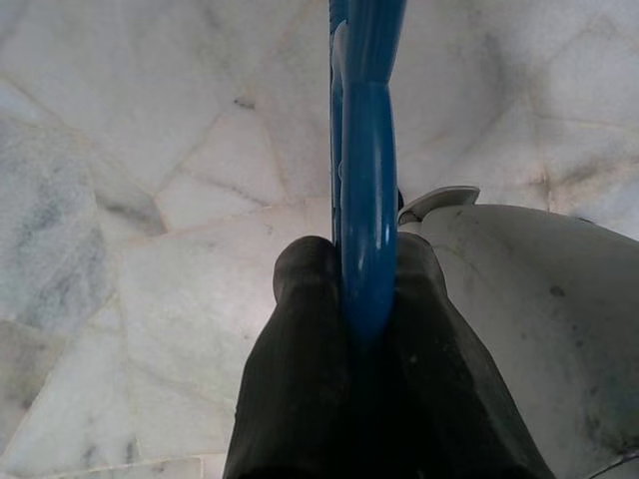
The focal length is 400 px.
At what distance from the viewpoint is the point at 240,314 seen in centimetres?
65.4

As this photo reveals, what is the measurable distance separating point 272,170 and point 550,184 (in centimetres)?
41.6

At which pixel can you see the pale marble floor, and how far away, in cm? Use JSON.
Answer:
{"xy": [120, 151], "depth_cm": 61.5}

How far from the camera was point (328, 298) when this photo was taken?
0.07 metres

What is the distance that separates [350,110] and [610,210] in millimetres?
678

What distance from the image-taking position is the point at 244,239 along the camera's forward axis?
0.63 m

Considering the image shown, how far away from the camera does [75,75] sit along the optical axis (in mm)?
589

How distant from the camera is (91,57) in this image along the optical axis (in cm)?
57.8

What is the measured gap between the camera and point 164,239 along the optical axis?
0.64 metres

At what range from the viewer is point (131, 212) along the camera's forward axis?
63.1 centimetres

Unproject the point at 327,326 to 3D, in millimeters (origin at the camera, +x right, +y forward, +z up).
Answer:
(1, 62, -13)

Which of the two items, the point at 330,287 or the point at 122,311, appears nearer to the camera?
the point at 330,287

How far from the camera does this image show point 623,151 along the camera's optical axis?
22.62 inches

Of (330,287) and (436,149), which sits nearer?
(330,287)

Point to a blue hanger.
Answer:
(367, 170)

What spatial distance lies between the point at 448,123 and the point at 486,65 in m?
0.10

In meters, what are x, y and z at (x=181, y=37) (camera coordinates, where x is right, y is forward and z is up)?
(-0.198, 0.567, 0.299)

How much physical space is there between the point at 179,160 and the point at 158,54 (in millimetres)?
153
